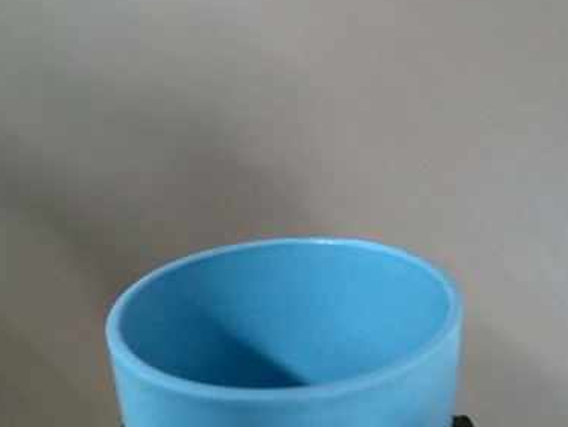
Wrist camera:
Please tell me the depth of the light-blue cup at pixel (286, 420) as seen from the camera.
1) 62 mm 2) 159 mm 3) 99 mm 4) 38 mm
3
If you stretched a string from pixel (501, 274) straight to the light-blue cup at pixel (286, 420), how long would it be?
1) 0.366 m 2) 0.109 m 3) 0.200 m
3
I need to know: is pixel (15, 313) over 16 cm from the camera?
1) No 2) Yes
2
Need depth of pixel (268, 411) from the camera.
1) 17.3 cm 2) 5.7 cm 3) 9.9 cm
3
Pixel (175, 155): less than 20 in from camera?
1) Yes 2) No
1
